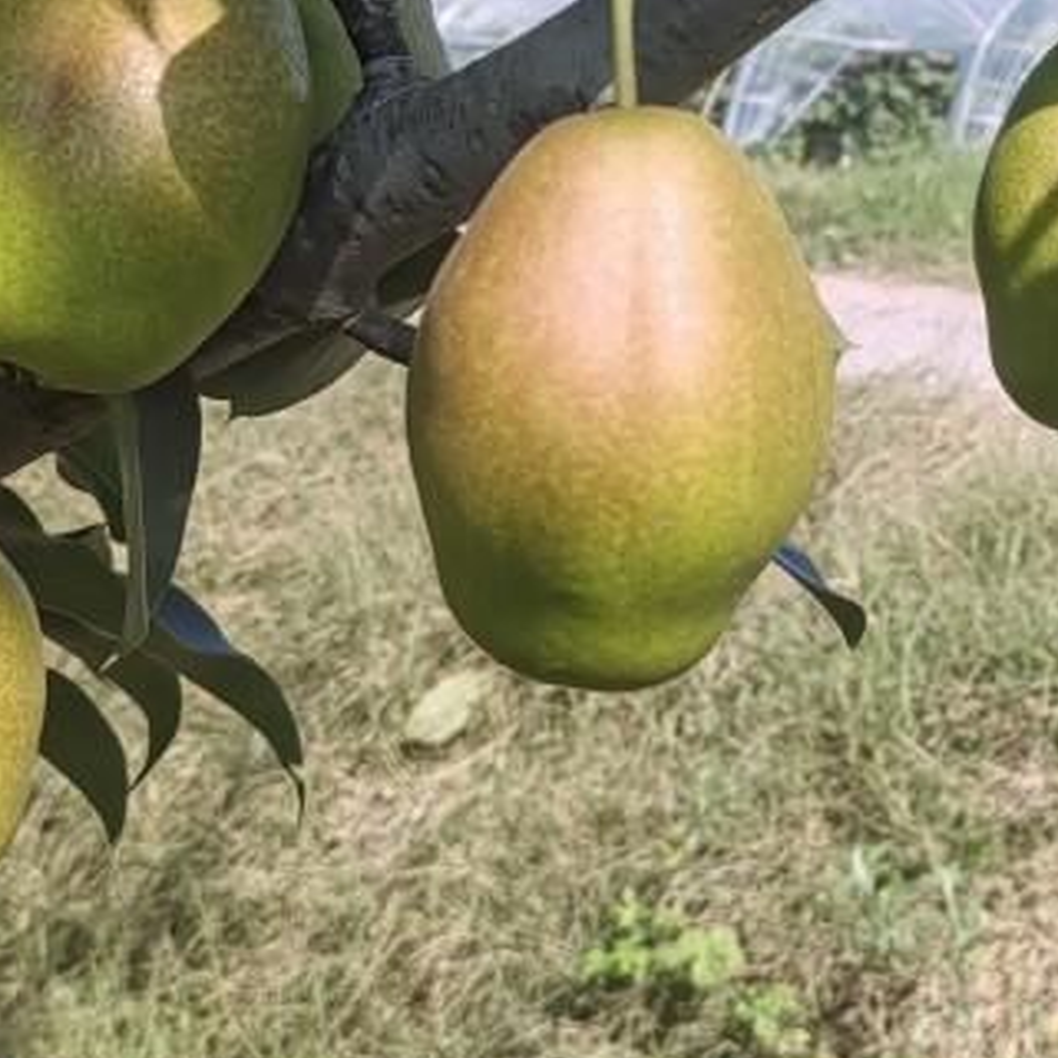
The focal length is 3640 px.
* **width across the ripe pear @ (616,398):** 67 millimeters
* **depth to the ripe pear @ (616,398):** 579 millimeters
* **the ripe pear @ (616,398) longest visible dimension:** 94 millimeters
